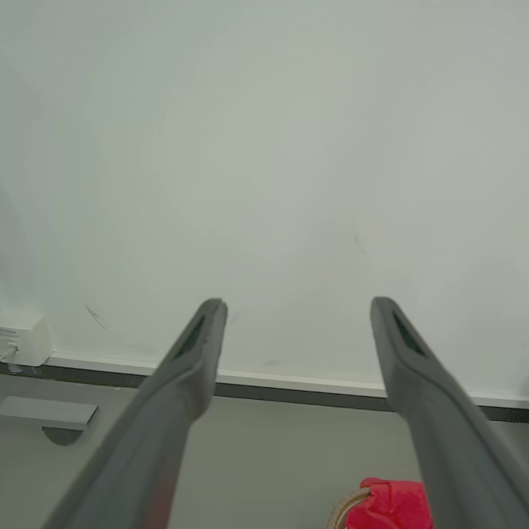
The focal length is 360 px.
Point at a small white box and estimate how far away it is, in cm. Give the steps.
Location: (20, 336)
Edge pixels: (19, 311), (19, 364)
Size in the image = 364 - 311 = 53 px
Physical size ≈ 10.5 cm
Depth = focal length * physical size / size in the image = 360 * 10.5 / 53 = 71.3 cm
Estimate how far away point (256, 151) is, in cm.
53.6
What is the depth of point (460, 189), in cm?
54.9
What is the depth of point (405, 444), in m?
0.705
